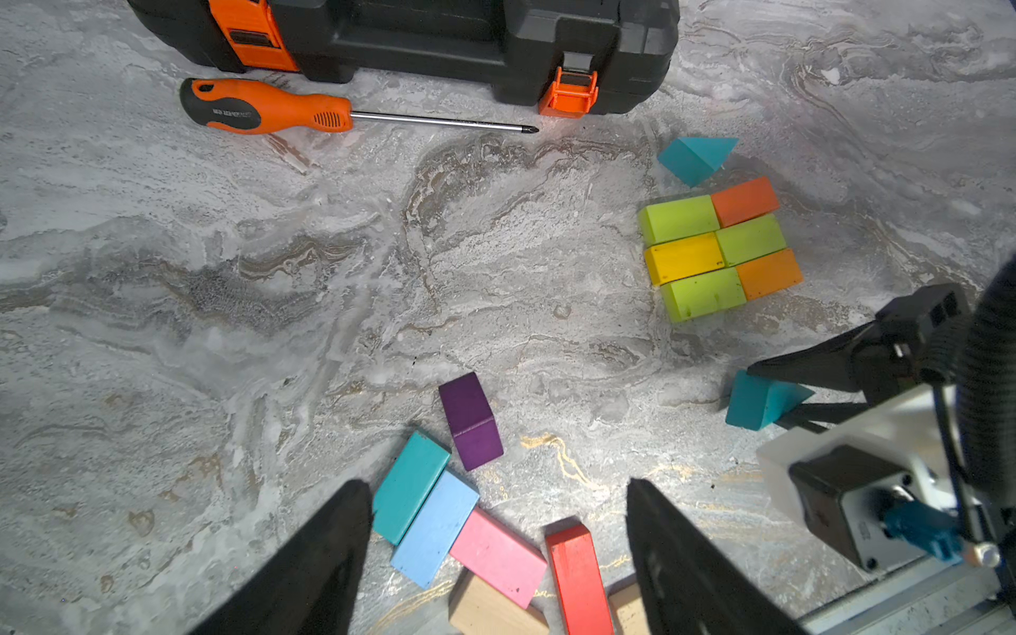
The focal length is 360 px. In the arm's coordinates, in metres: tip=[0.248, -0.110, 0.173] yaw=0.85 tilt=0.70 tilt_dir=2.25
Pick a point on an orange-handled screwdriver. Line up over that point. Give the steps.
Orange-handled screwdriver: at (264, 107)
Going straight down, the gripper lands at: (470, 433)
Error right in the image ~ -0.147 m
Error up in the image ~ 0.207 m
Image right, in the arm's axes = (cos(yaw), sin(yaw)) = (cos(0.85), sin(0.85)) = (0.660, 0.751)
Image up, in the arm's axes = (-sin(yaw), cos(yaw)) = (-0.751, 0.660)
Move = error right * image right + error up * image up = -0.147 * (0.660, 0.751) + 0.207 * (-0.751, 0.660) = (-0.252, 0.026) m
Target = tip + move = (0.248, -0.110) + (-0.252, 0.026) = (-0.004, -0.084) m
Length of the move = sqrt((-0.252)**2 + 0.026**2) = 0.253 m
Lined up already (within 0.02 m)? 0.253 >= 0.02, so no
